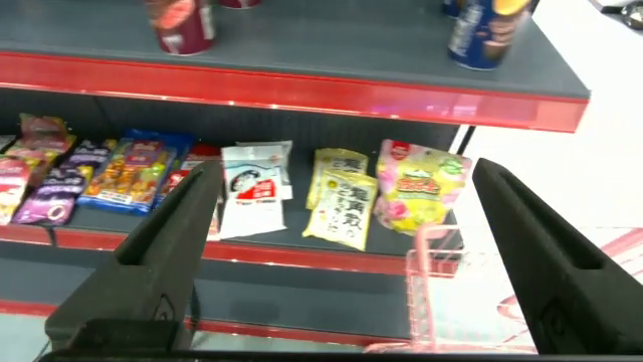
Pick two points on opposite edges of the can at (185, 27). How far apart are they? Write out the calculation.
Actual size ≈ 6.6 cm
Edge pixels: (153, 27), (214, 27)
Size in pixels = 214 - 153 = 61 px
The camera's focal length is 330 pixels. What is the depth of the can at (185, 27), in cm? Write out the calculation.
Depth = focal length * actual size / size in pixels = 330 * 6.6 / 61 = 35.7 cm
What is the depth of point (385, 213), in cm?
72.7
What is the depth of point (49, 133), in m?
0.879
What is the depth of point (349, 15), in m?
0.496
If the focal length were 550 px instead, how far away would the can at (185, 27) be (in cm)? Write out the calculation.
Depth = focal length * actual size / size in pixels = 550 * 6.6 / 61 = 59.5 cm
